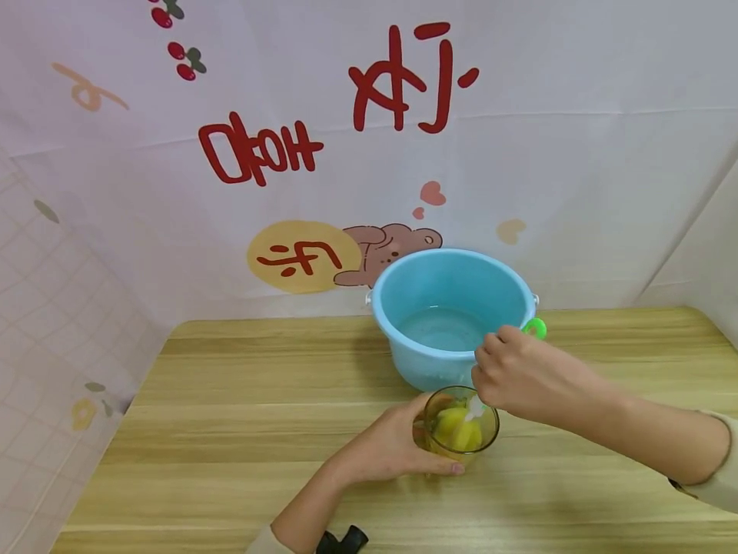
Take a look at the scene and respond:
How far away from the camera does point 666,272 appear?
58.9cm

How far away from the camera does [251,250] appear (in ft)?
1.881

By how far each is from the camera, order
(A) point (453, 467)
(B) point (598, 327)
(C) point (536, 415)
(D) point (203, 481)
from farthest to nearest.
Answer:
(B) point (598, 327)
(D) point (203, 481)
(A) point (453, 467)
(C) point (536, 415)

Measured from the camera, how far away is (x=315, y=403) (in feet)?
1.893

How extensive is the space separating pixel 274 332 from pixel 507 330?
46.1cm

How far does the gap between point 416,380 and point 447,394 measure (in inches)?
3.44

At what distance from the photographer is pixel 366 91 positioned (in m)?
0.385

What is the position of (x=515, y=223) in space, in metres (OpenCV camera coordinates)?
(0.222, -0.090, 0.533)

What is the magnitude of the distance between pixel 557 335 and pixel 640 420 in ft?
1.328

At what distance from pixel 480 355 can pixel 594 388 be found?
0.323 feet

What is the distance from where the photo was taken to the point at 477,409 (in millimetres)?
400

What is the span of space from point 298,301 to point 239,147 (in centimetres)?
31.3

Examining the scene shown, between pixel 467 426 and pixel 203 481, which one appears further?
pixel 203 481

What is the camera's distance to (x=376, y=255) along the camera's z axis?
1.968 ft

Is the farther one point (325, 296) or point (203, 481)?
point (325, 296)

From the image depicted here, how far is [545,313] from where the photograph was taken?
68.8cm

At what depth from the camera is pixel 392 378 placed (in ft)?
1.953

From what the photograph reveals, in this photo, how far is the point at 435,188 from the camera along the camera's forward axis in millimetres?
502

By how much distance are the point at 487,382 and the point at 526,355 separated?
0.153 ft

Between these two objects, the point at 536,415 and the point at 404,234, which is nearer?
the point at 536,415

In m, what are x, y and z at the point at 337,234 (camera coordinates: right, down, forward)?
(-0.050, -0.074, 0.572)

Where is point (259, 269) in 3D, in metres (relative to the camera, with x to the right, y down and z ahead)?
(-0.179, -0.014, 0.600)

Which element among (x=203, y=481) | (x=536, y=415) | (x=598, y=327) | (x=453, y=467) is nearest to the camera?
(x=536, y=415)
